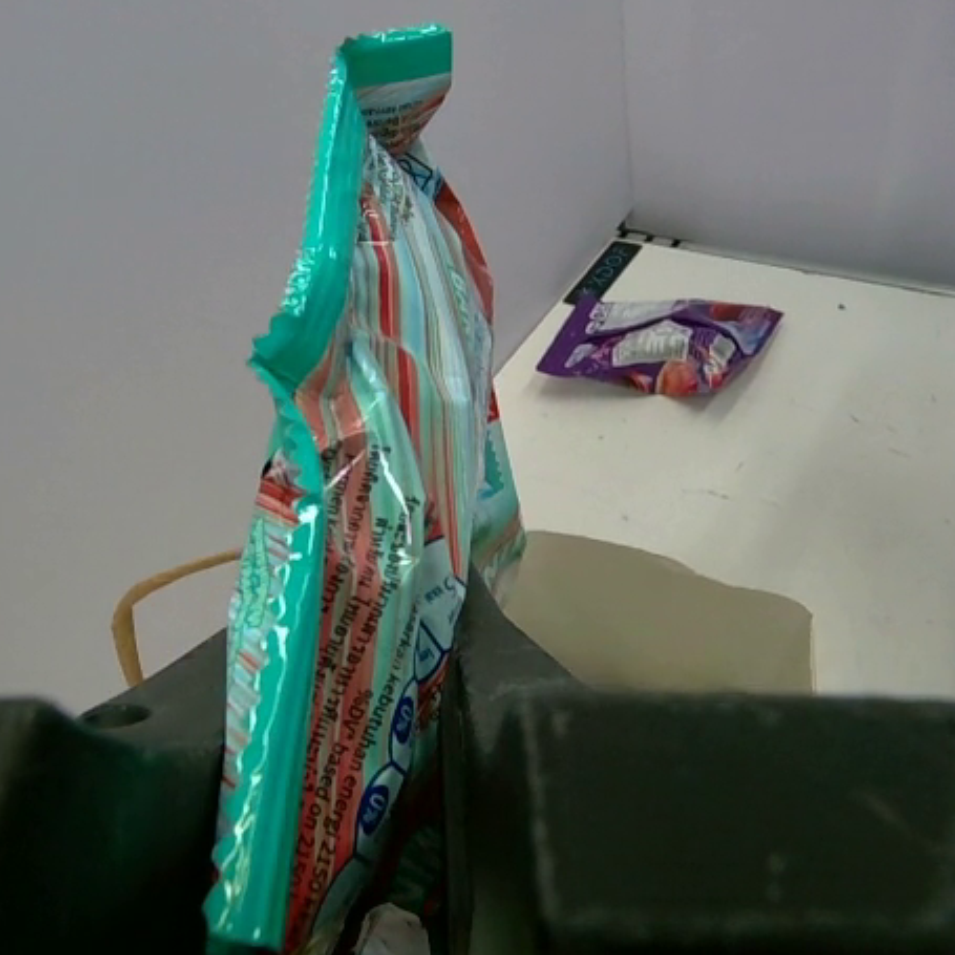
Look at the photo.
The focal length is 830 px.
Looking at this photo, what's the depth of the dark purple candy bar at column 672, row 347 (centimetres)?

It's roughly 66.5 cm from the lens.

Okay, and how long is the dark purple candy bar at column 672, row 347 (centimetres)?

Roughly 17.1 cm at its longest.

